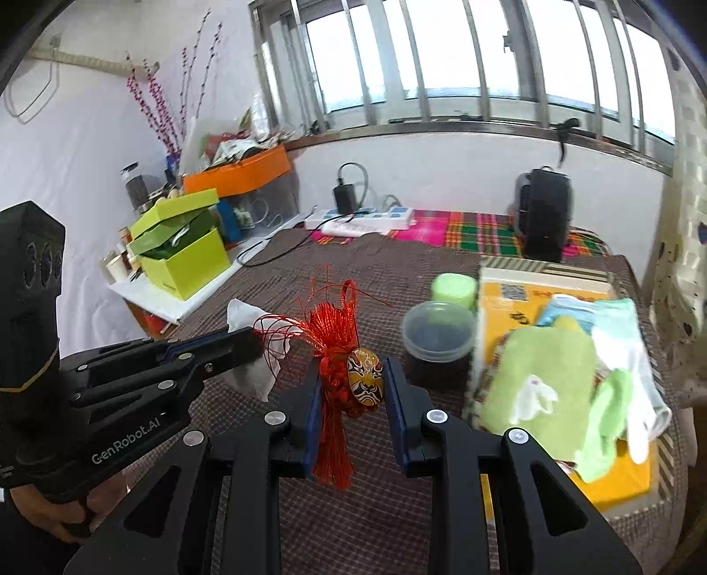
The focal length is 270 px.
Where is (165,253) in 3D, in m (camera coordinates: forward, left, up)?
(0.462, 0.385, 0.089)

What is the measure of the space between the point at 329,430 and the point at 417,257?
374 mm

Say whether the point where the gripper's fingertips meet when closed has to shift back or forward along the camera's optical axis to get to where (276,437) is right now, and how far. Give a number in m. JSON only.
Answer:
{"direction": "back", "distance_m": 0.058}

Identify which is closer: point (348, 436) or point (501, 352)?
point (501, 352)

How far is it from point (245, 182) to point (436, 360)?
56.0cm

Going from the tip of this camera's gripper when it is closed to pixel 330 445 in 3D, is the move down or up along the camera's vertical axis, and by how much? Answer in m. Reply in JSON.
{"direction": "down", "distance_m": 0.027}

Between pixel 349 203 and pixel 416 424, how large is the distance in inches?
23.07

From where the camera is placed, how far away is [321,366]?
0.364ft

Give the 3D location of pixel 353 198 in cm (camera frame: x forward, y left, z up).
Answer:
(61.1, -0.4, 23.0)

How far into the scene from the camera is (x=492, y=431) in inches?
6.70

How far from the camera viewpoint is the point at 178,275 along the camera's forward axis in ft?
1.550

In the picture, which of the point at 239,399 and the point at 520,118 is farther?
the point at 520,118

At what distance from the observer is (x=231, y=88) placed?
604 millimetres

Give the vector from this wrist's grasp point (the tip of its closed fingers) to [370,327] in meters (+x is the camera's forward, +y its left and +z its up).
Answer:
(0.206, -0.022, -0.002)

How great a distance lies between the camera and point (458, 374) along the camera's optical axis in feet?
0.767

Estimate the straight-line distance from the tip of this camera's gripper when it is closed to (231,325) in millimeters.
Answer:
75

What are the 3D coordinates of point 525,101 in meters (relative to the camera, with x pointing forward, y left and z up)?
(0.419, -0.412, 0.464)

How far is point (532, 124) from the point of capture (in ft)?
1.416

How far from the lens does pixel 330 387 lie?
0.356 ft

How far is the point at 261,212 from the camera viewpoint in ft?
2.232

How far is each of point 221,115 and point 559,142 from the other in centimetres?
96.9

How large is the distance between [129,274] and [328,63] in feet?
3.265

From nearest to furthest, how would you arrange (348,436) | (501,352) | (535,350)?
(535,350) → (501,352) → (348,436)

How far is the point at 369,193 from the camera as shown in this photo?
67.8 cm

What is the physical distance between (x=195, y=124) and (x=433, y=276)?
0.662 metres

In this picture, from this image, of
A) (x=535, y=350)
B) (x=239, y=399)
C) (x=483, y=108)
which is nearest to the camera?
(x=535, y=350)

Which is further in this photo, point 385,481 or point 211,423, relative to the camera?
point 211,423
